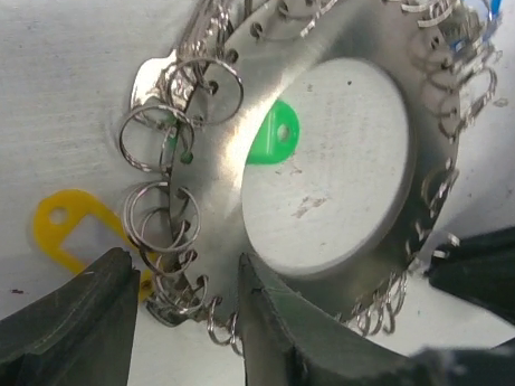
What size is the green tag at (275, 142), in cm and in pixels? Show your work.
Real size ≈ 2.1 cm
Opposite edges: (265, 163), (292, 109)
Size in pixels = √((292 - 265)² + (163 - 109)²) = 60 px
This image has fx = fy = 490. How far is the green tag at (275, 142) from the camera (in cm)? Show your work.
Distance = focal length · real size / size in pixels = 490 · 2.1 / 60 = 17.1 cm
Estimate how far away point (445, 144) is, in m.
0.21
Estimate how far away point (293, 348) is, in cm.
7.4
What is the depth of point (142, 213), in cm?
15.9
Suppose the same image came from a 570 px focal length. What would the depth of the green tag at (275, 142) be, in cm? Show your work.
Distance = focal length · real size / size in pixels = 570 · 2.1 / 60 = 19.9 cm
